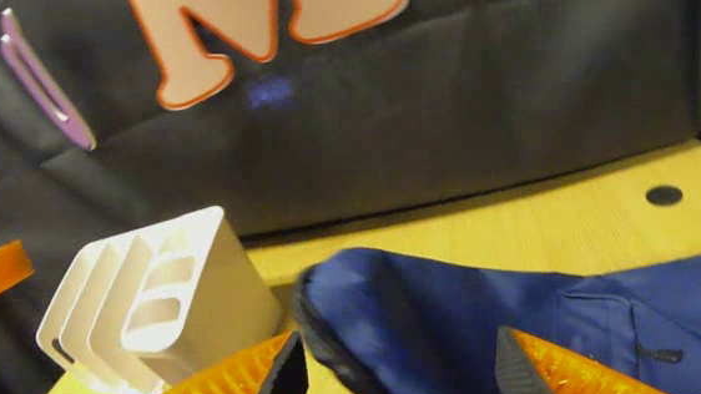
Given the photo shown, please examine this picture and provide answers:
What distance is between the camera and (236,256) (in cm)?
49.6

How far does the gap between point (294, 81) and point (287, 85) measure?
0.042ft

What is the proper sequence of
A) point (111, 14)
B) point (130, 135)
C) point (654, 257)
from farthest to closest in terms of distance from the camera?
1. point (130, 135)
2. point (111, 14)
3. point (654, 257)

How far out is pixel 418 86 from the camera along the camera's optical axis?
0.513 metres

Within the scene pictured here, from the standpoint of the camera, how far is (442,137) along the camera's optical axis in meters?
0.554

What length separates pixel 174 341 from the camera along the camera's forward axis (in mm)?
338

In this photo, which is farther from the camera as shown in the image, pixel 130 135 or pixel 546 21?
pixel 130 135

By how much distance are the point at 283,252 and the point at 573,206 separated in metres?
0.494

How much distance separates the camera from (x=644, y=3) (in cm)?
38.9

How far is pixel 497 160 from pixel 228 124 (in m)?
0.410

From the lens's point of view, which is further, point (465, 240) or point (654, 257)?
point (465, 240)

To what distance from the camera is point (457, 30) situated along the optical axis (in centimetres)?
46.6

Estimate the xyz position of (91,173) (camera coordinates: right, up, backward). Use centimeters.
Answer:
(-51.5, 4.0, -66.9)

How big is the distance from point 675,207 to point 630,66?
0.246 metres

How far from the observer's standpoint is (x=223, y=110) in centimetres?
56.1

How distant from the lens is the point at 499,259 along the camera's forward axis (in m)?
0.502

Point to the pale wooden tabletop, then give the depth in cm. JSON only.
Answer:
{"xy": [551, 222], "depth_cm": 51.8}

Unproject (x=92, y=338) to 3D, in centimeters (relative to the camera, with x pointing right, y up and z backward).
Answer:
(-35.8, -22.3, -43.1)

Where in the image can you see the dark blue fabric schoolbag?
[601,336]
